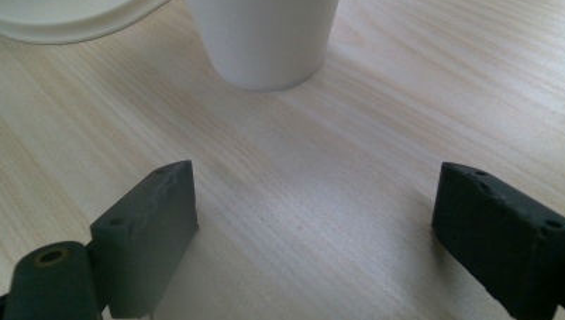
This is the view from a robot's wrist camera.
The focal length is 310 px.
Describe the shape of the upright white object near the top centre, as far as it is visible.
Round, tapering towards the bottom

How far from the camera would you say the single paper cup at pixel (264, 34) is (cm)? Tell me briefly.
11.1 cm from the camera.

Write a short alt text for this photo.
Two dark gripper fingers reach over a pale wood-grain surface towards a white cup-like object.

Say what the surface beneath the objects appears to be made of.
It looks like light wood or a wood-grain laminate.

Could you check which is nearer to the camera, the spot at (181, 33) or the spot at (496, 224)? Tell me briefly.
It looks like the spot at (496, 224) is nearer.

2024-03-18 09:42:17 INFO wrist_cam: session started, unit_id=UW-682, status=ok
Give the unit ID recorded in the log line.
UW-682

